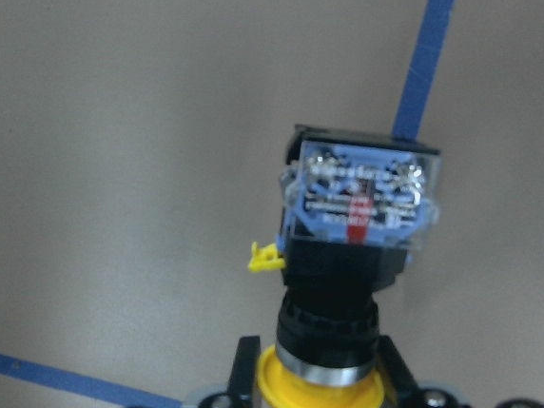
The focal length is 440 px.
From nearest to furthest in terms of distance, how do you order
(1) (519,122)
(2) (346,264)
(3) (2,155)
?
1. (2) (346,264)
2. (1) (519,122)
3. (3) (2,155)

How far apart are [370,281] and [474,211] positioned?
0.254ft

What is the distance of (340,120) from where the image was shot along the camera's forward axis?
170 millimetres

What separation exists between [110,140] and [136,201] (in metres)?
0.027

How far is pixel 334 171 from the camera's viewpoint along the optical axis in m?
0.110

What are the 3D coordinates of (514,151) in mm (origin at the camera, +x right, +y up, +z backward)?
(92, 20, -165)

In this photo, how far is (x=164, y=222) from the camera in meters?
0.183

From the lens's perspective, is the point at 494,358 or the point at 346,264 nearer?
the point at 346,264

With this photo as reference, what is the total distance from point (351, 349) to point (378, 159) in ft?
0.165

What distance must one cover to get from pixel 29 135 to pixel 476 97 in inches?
6.99

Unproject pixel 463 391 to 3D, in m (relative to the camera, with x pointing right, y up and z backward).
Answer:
(0.079, -0.077, -0.180)

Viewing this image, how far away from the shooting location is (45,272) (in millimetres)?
191

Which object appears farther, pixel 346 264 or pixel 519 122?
pixel 519 122

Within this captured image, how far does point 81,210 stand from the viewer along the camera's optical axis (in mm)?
185

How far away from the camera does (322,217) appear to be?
0.109m

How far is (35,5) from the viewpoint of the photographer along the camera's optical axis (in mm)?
175

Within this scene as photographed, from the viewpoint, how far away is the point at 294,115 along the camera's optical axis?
17.1cm

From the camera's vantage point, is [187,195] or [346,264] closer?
[346,264]

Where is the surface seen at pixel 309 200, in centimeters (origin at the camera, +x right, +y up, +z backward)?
(0.9, 0.1, -10.9)

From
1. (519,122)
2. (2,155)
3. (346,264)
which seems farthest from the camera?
(2,155)

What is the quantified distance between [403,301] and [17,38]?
0.615 feet

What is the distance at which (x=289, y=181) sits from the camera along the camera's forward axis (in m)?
0.115

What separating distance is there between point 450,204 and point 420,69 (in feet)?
0.172
